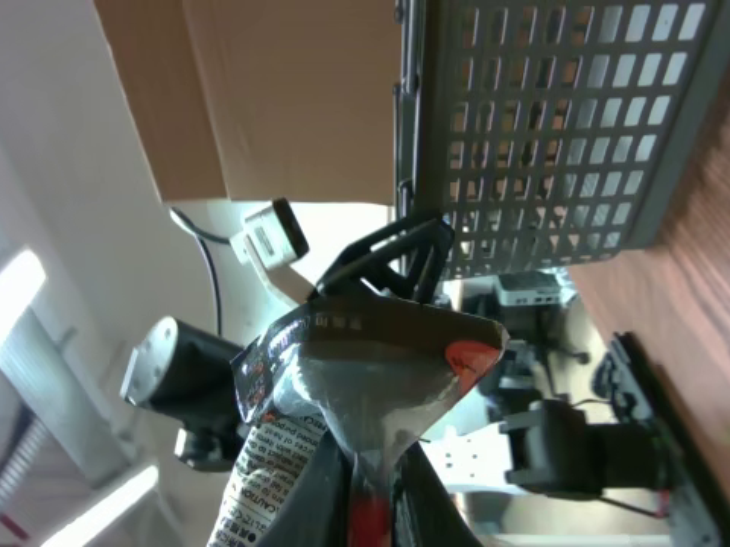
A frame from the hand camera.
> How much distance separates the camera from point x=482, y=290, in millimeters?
approximately 2741 mm
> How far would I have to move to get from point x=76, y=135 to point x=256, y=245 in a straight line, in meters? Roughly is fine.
approximately 2.36 m
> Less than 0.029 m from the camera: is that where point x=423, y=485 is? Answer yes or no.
no
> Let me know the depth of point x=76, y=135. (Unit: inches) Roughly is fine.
approximately 88 in
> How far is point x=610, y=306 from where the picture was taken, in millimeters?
approximately 634 mm
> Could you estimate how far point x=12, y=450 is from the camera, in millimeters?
approximately 2243 mm
